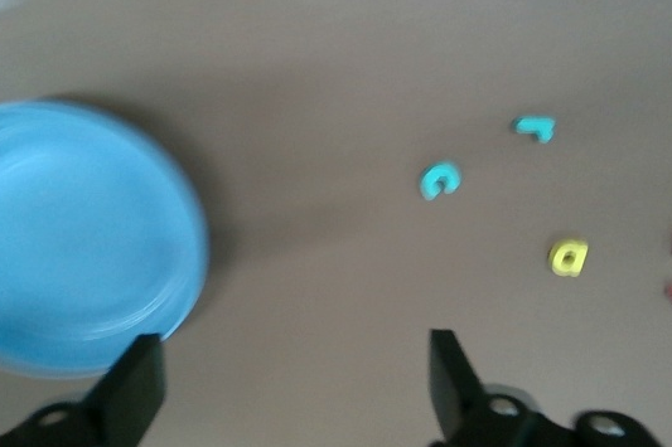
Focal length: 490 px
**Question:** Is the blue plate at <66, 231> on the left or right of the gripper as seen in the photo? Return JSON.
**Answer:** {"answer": "left"}

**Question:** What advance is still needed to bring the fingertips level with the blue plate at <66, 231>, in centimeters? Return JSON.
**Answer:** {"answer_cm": 17.7}

